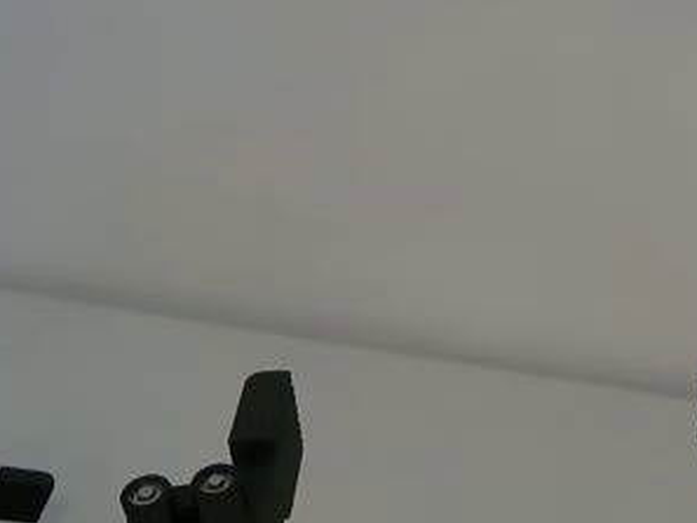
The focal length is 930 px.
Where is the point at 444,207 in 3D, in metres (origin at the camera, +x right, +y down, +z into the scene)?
(0.044, -0.024, 0.413)

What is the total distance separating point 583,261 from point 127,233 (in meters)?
0.226

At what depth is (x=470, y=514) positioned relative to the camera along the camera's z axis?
1.154ft

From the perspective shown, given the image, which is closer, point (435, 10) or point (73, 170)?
point (435, 10)

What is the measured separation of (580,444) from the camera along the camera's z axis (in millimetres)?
386

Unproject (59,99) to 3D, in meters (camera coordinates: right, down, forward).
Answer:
(-0.134, -0.076, 0.455)

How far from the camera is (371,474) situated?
37.4cm

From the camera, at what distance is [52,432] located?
40.4 cm

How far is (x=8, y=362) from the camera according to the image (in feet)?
1.466

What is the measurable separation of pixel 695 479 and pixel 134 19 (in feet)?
1.021

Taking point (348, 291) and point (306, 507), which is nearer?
point (306, 507)

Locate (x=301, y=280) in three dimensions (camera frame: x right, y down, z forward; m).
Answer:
(-0.022, 0.009, 0.455)

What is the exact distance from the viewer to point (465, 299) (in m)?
0.431

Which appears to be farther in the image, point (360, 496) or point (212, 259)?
point (212, 259)

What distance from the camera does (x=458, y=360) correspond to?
1.456ft

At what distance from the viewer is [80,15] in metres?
0.430

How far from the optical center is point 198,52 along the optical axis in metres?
0.418

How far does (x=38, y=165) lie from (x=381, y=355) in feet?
0.634

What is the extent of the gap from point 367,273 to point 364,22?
0.390 feet

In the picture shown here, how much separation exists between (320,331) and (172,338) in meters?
0.072

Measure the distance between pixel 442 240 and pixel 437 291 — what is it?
0.027m
